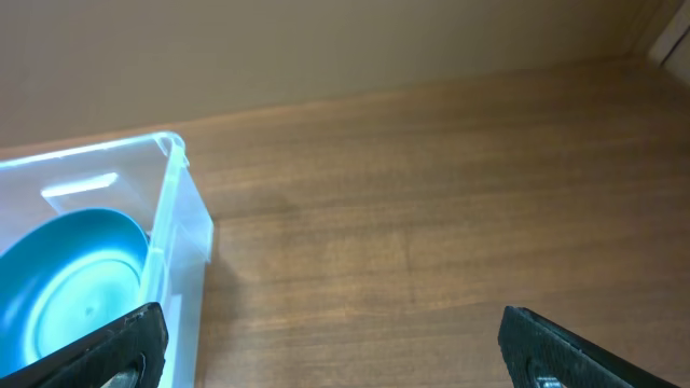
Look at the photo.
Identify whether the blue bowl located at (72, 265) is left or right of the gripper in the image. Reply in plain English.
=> The answer is left.
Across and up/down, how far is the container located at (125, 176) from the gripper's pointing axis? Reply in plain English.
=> Shift 25.3 cm to the left and 7.8 cm down.
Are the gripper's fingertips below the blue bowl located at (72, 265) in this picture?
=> Yes.
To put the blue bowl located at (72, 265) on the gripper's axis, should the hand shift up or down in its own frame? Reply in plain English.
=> It's down in the gripper's frame.
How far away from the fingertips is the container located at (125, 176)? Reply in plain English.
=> 40.0 cm from the fingertips.
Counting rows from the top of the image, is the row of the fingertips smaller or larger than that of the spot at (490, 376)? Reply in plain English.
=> The row number is smaller for the fingertips.
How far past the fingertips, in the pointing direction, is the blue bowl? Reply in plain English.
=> It's 25.1 cm.
